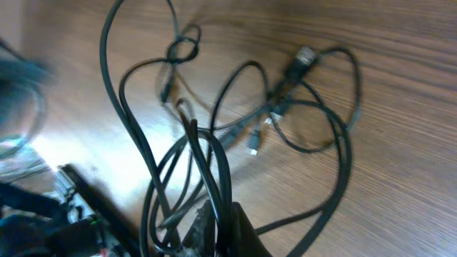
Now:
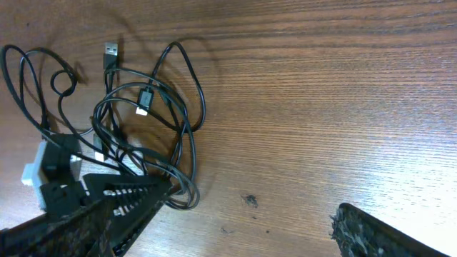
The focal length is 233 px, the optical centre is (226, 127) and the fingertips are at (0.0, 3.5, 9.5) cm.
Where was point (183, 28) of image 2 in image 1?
[405, 44]
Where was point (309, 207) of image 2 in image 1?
out of view
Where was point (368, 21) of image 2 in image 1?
out of view
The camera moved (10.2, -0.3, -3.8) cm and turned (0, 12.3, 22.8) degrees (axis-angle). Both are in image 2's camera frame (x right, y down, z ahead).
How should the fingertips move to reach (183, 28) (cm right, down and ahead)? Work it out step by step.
Same point in image 1: (405, 44)
Lens distortion: small
Without the rotation = (405, 44) rotated by (0, -12.3, -22.8) degrees = (298, 6)
Disparity in x = 298 - 183 = 115 px
Pixels from centre = 298 - 226 = 72 px
Depth = (focal length · move right - pixels from centre · move ahead) / disparity = (233 · 10.2 - 72 · (-3.8)) / 115 = (2376.6 - (-273.6)) / 115 = 2650.2 / 115 = 23.0 cm
Right of the camera = (x - centre x) · depth / focal length = (183 - 226) · 23.0 / 233 = -4.2 cm
Down from the camera = (y - centre y) · depth / focal length = (28 - 127) · 23.0 / 233 = -9.8 cm
Offset = (right, down, depth) - fingertips = (-4.2, -9.8, 23.0) - (0.0, 3.5, 9.5) = (-4.2, -13.3, 13.5) cm
Would closing now pinch that exact spot? no
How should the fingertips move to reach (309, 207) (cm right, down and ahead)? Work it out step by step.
Same point in image 1: out of view, so can't triangulate
Depth by eye ≈ 22.7 cm
Right of the camera = (x - centre x) · depth / focal length = (309 - 226) · 22.7 / 233 = 8.1 cm
Down from the camera = (y - centre y) · depth / focal length = (207 - 127) · 22.7 / 233 = 7.8 cm
Offset = (right, down, depth) - fingertips = (8.1, 7.8, 22.7) - (0.0, 3.5, 9.5) = (8.1, 4.3, 13.2) cm
Would closing now pinch that exact spot? no
